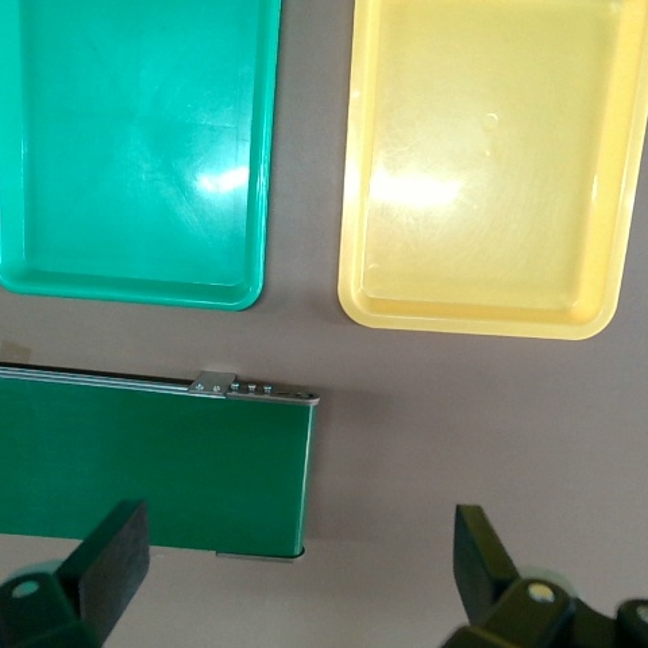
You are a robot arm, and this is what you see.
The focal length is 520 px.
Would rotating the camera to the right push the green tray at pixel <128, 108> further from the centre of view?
Yes
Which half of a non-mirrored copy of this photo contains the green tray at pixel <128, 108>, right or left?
Left
